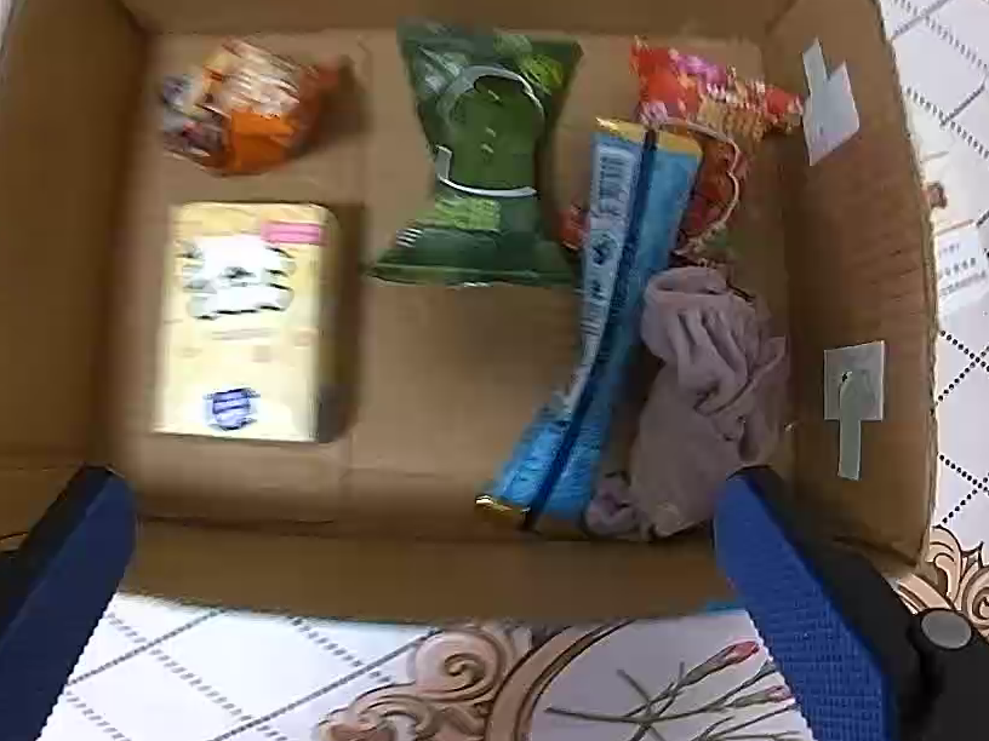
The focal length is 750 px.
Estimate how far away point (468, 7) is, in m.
0.332
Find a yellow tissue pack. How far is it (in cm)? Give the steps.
Pixel: (253, 320)
Edges: (241, 440), (257, 203)
Size in pixels = sqrt((257 - 241)^2 + (440 - 203)^2) = 238 px
True size: about 9.2 cm
Depth = focal length * true size / size in pixels = 750 * 9.2 / 238 = 29.0 cm
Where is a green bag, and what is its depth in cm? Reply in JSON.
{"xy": [490, 162], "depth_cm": 28.9}
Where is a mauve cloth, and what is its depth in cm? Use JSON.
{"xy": [714, 380], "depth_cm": 25.0}
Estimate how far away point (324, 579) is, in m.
0.233
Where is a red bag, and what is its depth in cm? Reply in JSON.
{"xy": [714, 126], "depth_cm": 30.1}
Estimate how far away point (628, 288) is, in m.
0.278
